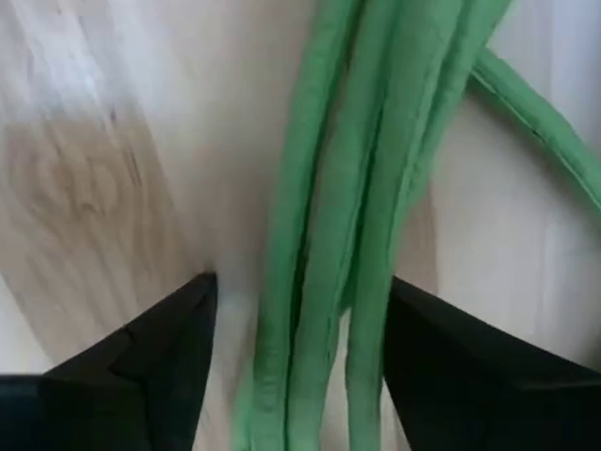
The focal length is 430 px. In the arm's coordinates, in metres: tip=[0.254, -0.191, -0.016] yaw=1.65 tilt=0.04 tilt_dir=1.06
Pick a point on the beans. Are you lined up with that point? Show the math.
Beans: pixel (350, 212)
Spot straight below the gripper: (286, 291)
Gap right in the image ≈ 0.009 m
Gap up in the image ≈ 0.027 m
Image right, in the arm's axes = (cos(yaw), sin(yaw)) = (cos(1.65), sin(1.65)) = (-0.079, 0.997)
Image up, in the arm's axes = (-sin(yaw), cos(yaw)) = (-0.997, -0.079)
Move = gap right × image right + gap up × image up = 0.009 × (-0.079, 0.997) + 0.027 × (-0.997, -0.079) = (-0.028, 0.007) m
Goal = tip + move = (0.254, -0.191) + (-0.028, 0.007) = (0.226, -0.184) m
Distance to move = √((-0.028)² + 0.007²) = 0.029 m
Lined up (within 0.02 m)? 0.029 ≥ 0.02, so no
